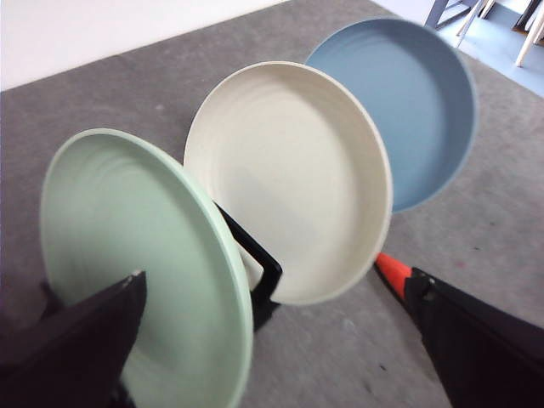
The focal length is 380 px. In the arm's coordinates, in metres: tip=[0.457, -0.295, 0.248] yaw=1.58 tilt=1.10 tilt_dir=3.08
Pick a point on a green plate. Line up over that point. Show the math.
Green plate: pixel (123, 208)
Going straight down, the gripper lands at: (253, 379)
Error right in the picture ≈ -0.094 m
Error up in the picture ≈ 0.108 m
Picture right, in the arm's axes = (cos(yaw), sin(yaw)) = (cos(1.58), sin(1.58)) = (-0.009, 1.000)
Picture up, in the arm's axes = (-sin(yaw), cos(yaw)) = (-1.000, -0.009)
Move = error right · picture right + error up · picture up = -0.094 · (-0.009, 1.000) + 0.108 · (-1.000, -0.009) = (-0.107, -0.095) m
New position = tip + move = (0.457, -0.295) + (-0.107, -0.095) = (0.350, -0.390) m
Distance to move = √((-0.107)² + (-0.095)²) = 0.143 m
Lined up already (within 0.02 m)? 0.143 ≥ 0.02, so no
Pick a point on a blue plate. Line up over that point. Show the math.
Blue plate: pixel (409, 78)
Going straight down, the gripper lands at: (253, 379)
Error right in the picture ≈ 0.148 m
Error up in the picture ≈ 0.293 m
Picture right, in the arm's axes = (cos(yaw), sin(yaw)) = (cos(1.58), sin(1.58)) = (-0.009, 1.000)
Picture up, in the arm's axes = (-sin(yaw), cos(yaw)) = (-1.000, -0.009)
Move = error right · picture right + error up · picture up = 0.148 · (-0.009, 1.000) + 0.293 · (-1.000, -0.009) = (-0.294, 0.145) m
New position = tip + move = (0.457, -0.295) + (-0.294, 0.145) = (0.163, -0.150) m
Distance to move = √((-0.294)² + 0.145²) = 0.328 m
Lined up already (within 0.02 m)? 0.328 ≥ 0.02, so no
